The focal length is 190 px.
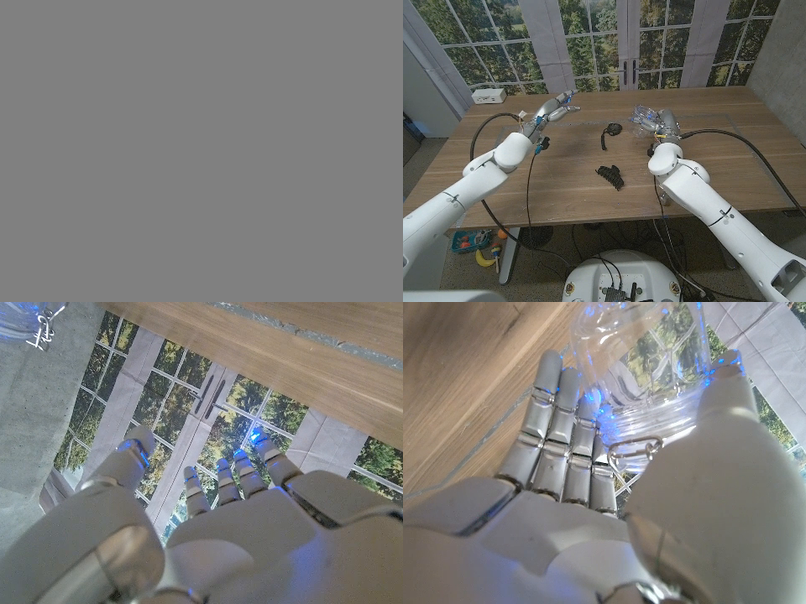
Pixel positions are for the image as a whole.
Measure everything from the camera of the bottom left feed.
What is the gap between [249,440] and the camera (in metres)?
0.532

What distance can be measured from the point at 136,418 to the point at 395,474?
79.0 centimetres

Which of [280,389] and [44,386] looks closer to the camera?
[280,389]

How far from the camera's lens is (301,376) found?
35.3 cm

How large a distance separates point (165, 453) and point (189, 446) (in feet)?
0.312

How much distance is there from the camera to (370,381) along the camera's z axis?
0.248 meters

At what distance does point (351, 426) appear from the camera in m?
0.415

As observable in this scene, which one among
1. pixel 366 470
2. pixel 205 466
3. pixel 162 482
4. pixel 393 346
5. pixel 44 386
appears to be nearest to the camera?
pixel 393 346

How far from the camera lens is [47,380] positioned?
86.8cm

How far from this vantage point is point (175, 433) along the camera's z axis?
656mm

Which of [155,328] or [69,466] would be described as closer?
[155,328]

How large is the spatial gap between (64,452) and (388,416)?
45.43 inches

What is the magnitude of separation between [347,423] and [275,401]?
0.609 ft

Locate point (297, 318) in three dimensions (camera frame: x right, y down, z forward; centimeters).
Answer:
(12.5, -16.1, 23.5)

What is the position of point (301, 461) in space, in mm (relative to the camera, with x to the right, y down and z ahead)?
(260, 21, 462)

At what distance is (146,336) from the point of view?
2.501ft

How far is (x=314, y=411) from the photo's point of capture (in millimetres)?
462

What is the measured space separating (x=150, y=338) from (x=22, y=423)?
631 millimetres

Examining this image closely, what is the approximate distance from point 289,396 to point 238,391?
0.151 meters

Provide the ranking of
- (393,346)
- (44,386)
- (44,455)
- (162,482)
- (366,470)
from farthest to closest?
(44,455)
(44,386)
(162,482)
(366,470)
(393,346)

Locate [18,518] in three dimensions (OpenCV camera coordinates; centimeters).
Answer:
(-90.8, 30.5, 104.7)

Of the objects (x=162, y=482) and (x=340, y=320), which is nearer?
(x=340, y=320)

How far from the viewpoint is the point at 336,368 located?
10.49 inches
